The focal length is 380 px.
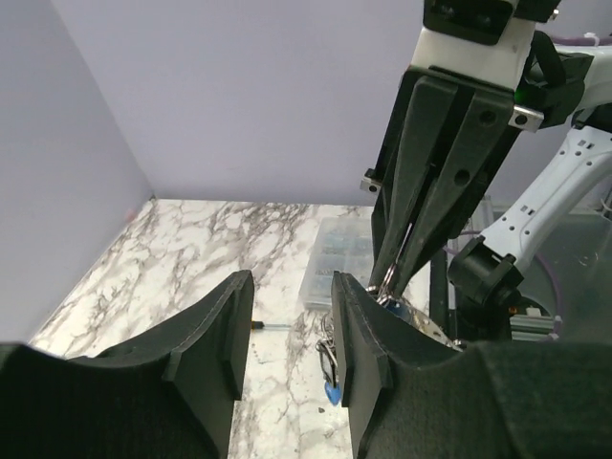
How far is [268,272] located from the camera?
2.391 ft

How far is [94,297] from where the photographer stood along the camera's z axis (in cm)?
74.9

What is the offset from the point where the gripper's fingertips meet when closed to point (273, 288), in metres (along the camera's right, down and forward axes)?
(-0.059, 0.081, 0.546)

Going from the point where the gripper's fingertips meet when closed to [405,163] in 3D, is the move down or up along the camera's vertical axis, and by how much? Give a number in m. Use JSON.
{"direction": "up", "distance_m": 0.058}

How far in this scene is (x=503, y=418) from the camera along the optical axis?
3.1cm

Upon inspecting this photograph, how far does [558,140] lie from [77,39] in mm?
956

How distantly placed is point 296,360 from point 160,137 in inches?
24.15

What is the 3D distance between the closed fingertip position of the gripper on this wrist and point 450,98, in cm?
12.8

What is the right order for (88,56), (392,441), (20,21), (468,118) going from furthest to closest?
(88,56) > (20,21) > (468,118) > (392,441)

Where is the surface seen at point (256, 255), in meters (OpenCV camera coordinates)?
(-0.107, 0.044, 0.766)

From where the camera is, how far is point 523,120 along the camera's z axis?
0.204 meters

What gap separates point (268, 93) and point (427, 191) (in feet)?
1.981

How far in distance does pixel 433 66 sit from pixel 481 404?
0.207 metres

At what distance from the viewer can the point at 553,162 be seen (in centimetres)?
47.5

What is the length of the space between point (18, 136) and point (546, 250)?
3.167 ft

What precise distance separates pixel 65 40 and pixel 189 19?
27.5cm

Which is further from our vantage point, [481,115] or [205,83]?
[205,83]

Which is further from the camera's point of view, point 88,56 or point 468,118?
point 88,56

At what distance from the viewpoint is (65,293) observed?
0.769 meters

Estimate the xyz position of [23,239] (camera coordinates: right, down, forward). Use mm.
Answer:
(-525, 10, 680)

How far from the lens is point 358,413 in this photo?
0.280 ft

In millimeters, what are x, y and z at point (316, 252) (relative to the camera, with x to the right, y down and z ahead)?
(15, 36, 710)

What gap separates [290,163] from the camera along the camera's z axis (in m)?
0.841

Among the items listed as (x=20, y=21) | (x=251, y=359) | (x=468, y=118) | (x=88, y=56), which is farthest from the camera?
(x=88, y=56)

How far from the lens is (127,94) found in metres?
0.816

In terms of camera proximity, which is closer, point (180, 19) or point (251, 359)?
point (251, 359)

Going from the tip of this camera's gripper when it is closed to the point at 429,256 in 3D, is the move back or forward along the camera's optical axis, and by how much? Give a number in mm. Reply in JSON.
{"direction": "forward", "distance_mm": 82}
